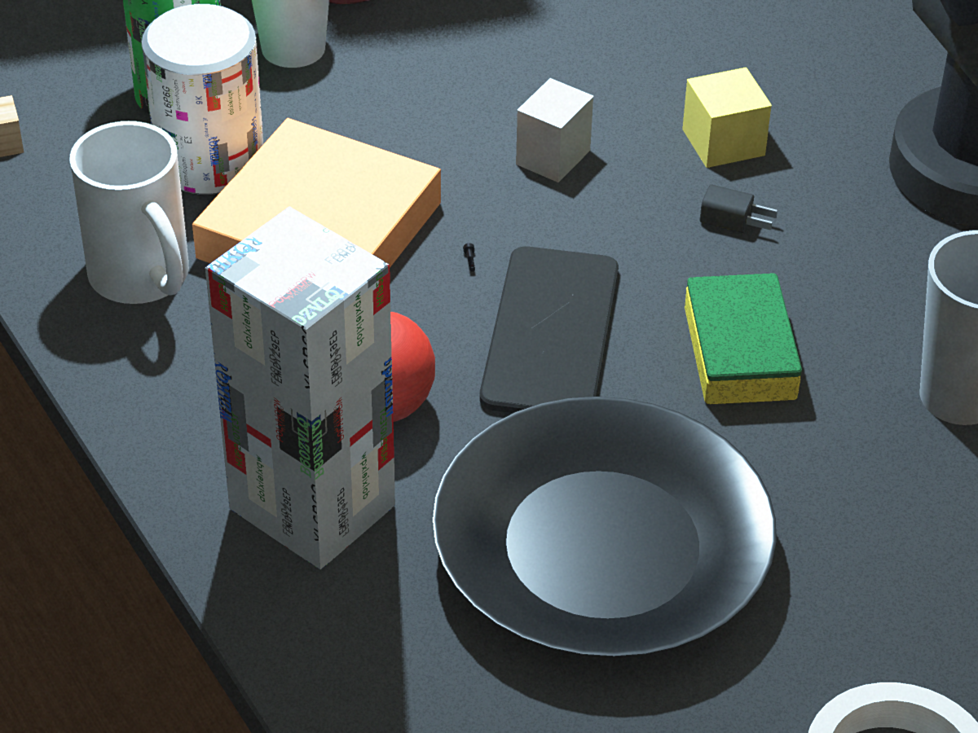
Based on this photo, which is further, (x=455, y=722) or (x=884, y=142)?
(x=884, y=142)

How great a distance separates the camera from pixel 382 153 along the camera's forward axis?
60.06 inches

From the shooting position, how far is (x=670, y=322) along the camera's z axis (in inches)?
57.42

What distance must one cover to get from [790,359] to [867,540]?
131 millimetres

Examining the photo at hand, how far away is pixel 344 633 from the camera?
1277mm

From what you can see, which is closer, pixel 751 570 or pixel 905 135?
pixel 751 570

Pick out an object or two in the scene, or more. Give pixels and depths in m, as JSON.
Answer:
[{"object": "cube", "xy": [726, 117], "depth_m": 1.542}, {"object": "mug", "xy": [130, 217], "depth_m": 1.413}]

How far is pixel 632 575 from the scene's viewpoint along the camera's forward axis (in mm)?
1304

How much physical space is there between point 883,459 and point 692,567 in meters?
0.151

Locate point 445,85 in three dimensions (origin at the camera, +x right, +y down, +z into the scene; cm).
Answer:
(-3.1, -20.2, 162.9)

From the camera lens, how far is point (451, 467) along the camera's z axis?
4.375ft

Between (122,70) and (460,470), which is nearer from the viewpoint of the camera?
(460,470)

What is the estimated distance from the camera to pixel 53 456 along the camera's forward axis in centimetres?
228.0

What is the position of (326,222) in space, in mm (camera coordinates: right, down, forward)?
(-105, -93, 1475)

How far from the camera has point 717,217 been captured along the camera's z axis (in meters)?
1.516

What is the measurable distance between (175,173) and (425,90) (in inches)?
10.39

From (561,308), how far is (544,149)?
5.55 inches

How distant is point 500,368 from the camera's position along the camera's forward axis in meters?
1.415
